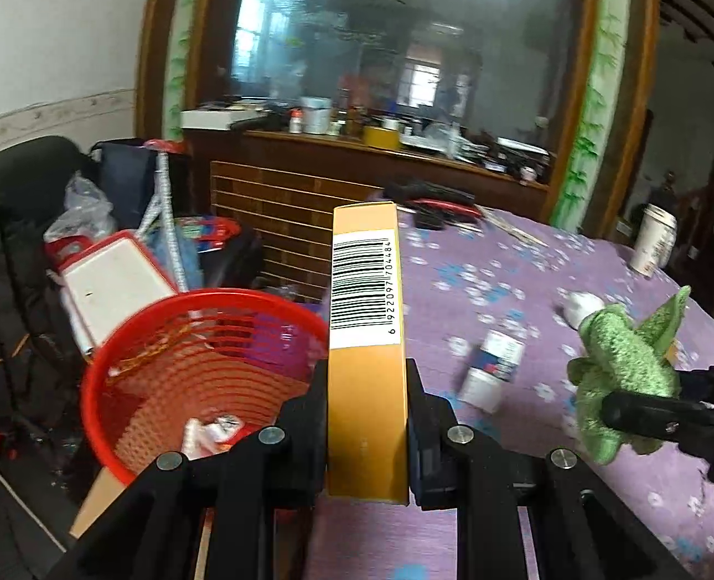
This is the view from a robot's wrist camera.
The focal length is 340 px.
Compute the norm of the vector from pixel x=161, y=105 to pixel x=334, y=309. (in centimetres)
About 141.8 centimetres, straight-line.
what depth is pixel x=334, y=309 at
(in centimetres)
Around 10.9 centimetres.
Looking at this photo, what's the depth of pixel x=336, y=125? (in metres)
0.992 metres.
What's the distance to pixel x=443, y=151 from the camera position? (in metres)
The depth is 0.922 metres.
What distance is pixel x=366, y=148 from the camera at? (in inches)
It's 34.9 inches away.
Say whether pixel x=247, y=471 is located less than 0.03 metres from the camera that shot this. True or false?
false
